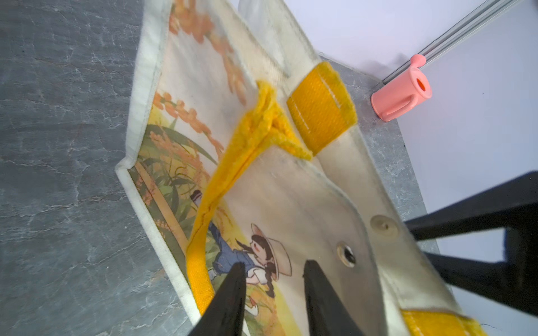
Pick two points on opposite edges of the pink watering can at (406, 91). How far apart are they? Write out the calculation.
Actual size ≈ 9.5 cm
Edges: (394, 78), (418, 104)
Apparent size = √((418 − 394)² + (104 − 78)²) = 35 px
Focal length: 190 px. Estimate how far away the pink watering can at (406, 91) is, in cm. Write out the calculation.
Depth = focal length × actual size ÷ apparent size = 190 × 9.5 ÷ 35 = 51.6 cm
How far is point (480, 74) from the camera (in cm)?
50.6
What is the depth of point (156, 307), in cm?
21.1
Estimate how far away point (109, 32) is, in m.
0.281
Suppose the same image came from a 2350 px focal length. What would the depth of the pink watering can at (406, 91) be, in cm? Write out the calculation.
Depth = focal length × actual size ÷ apparent size = 2350 × 9.5 ÷ 35 = 637.9 cm
